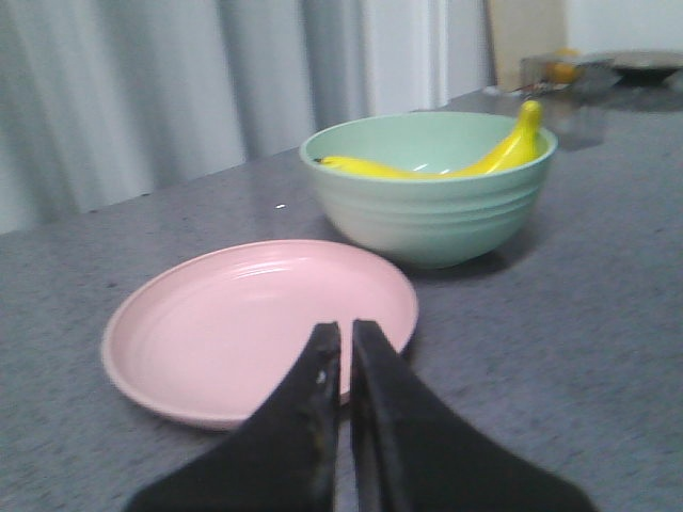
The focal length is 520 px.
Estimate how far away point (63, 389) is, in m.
0.326
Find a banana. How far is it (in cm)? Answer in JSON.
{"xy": [518, 148], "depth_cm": 41.0}
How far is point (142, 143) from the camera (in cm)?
62.0
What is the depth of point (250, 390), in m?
0.306
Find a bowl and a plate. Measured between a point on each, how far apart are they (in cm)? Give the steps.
Bowl: at (425, 223), depth ≈ 34.7 cm
Plate: at (205, 340), depth ≈ 35.4 cm
Gap in the image plane ≈ 16.6 cm
Depth gap = 35.4 - 34.7 = 0.7 cm
Straight-line distance = √(gap in the image plane² + depth gap²) = √(16.6² + 0.7²) = 16.6 cm
